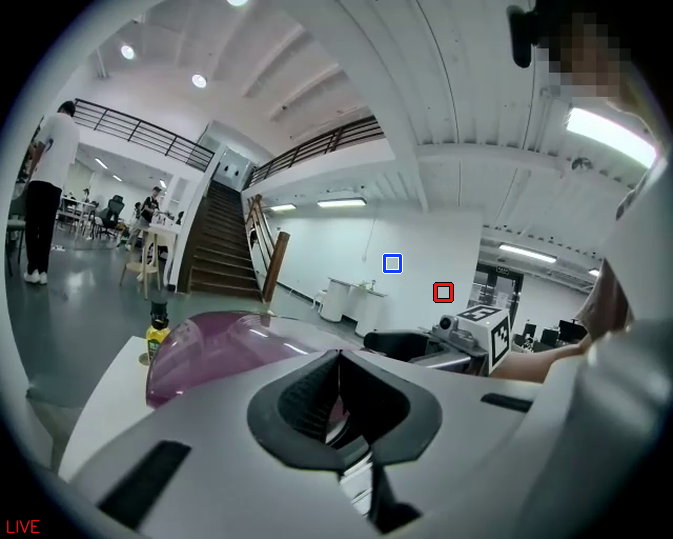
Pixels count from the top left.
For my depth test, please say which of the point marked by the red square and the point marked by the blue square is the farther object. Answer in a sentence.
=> The point marked by the blue square lies farther out.
